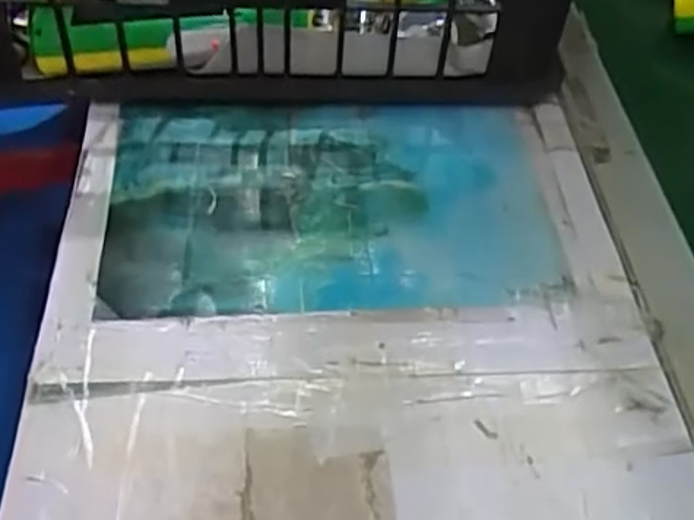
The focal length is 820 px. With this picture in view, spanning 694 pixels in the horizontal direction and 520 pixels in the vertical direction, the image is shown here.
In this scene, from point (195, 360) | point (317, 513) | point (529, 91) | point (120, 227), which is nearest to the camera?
point (317, 513)

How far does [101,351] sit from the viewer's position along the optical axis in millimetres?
387

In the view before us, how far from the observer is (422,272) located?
0.430 m

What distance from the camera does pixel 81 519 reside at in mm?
340

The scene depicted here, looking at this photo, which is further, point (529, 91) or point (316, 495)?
point (529, 91)

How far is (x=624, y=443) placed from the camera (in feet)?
1.227

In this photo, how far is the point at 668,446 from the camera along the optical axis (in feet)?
1.221

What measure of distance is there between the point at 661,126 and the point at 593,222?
10.80 inches

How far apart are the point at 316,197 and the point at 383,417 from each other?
13.9 centimetres

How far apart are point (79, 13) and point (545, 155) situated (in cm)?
28.7

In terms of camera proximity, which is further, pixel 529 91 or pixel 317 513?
pixel 529 91

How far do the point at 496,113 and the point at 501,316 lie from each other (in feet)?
0.531

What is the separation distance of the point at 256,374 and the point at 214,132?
171mm

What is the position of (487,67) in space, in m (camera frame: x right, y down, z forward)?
(0.091, -0.124, 0.522)

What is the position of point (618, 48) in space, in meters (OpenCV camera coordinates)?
(0.223, -0.174, 0.660)

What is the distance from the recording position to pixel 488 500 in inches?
13.94

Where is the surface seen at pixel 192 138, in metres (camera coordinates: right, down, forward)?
(-0.091, -0.072, 0.485)

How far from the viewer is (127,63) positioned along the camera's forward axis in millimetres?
494

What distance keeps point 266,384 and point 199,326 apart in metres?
0.047

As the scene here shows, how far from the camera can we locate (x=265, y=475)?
13.88 inches

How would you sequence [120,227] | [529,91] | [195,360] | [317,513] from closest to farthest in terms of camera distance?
[317,513], [195,360], [120,227], [529,91]

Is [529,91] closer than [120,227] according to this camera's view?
No

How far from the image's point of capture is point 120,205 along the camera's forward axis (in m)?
0.448
